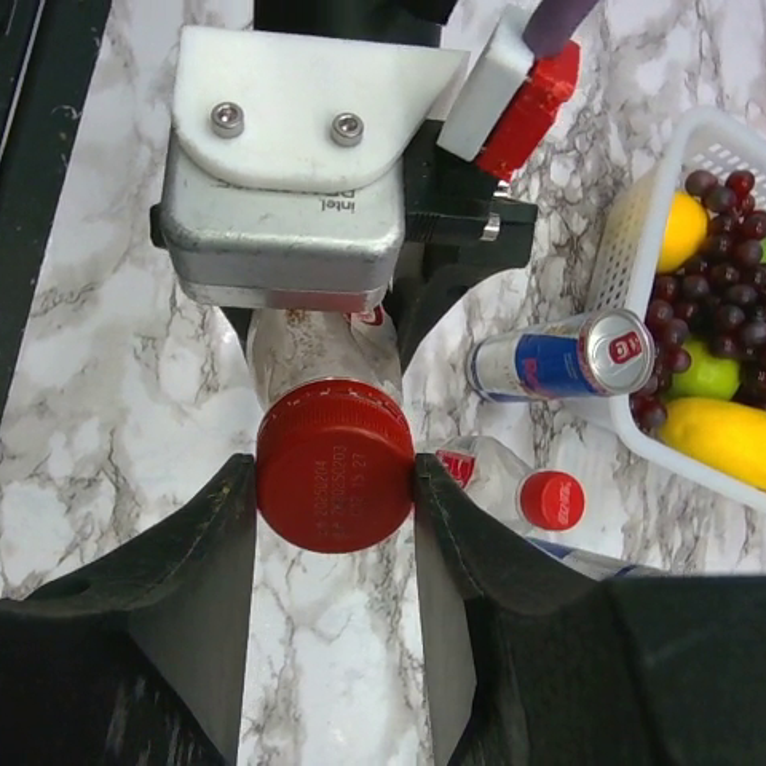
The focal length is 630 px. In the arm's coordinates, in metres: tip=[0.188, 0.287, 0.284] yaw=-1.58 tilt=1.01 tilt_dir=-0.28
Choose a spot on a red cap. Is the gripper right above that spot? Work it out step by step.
Red cap: at (335, 455)
Where the gripper would land: (337, 469)
Gap right in the picture ≈ -0.004 m
Gap up in the picture ≈ 0.003 m
Picture right, in the arm's axes = (cos(yaw), sin(yaw)) = (cos(-1.58), sin(-1.58)) = (-0.009, -1.000)
Picture up, in the arm's axes = (-sin(yaw), cos(yaw)) = (1.000, -0.009)
Move = gap right × picture right + gap up × picture up = -0.004 × (-0.009, -1.000) + 0.003 × (1.000, -0.009) = (0.003, 0.004) m
Goal = tip + move = (0.188, 0.287) + (0.003, 0.004) = (0.191, 0.291) m
Length of the move = √(0.003² + 0.004²) = 0.005 m
Lined up (within 0.02 m)? 0.005 < 0.02, so yes
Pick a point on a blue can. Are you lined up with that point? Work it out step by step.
Blue can: at (588, 355)
Where the gripper would land: (337, 469)
Gap right in the picture ≈ 0.207 m
Gap up in the picture ≈ 0.053 m
Picture right, in the arm's axes = (cos(yaw), sin(yaw)) = (cos(-1.58), sin(-1.58)) = (-0.009, -1.000)
Picture up, in the arm's axes = (-sin(yaw), cos(yaw)) = (1.000, -0.009)
Move = gap right × picture right + gap up × picture up = 0.207 × (-0.009, -1.000) + 0.053 × (1.000, -0.009) = (0.051, -0.207) m
Goal = tip + move = (0.188, 0.287) + (0.051, -0.207) = (0.239, 0.080) m
Length of the move = √(0.051² + (-0.207)²) = 0.213 m
Lined up (within 0.02 m)? 0.213 ≥ 0.02, so no
